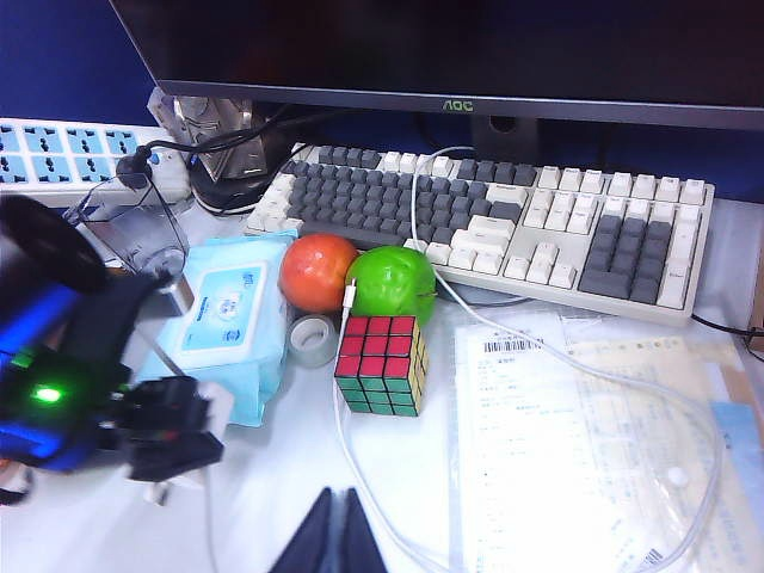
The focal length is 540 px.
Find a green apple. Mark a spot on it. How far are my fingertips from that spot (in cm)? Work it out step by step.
Where the fingertips would meet: pixel (338, 496), depth ≈ 9.6 cm
Green apple: pixel (392, 283), depth ≈ 44.2 cm
Ahead = object depth - fingertip depth = 44.2 - 9.6 = 34.6 cm
Right of the fingertips ≈ 1.1 cm
Down from the fingertips ≈ -3.8 cm
Total distance = √(ahead² + right² + down²) = √(34.6² + 1.1² + (-3.8)²) = 34.8 cm
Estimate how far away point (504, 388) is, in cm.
42.8
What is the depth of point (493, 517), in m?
0.37
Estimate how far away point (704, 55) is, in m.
0.31
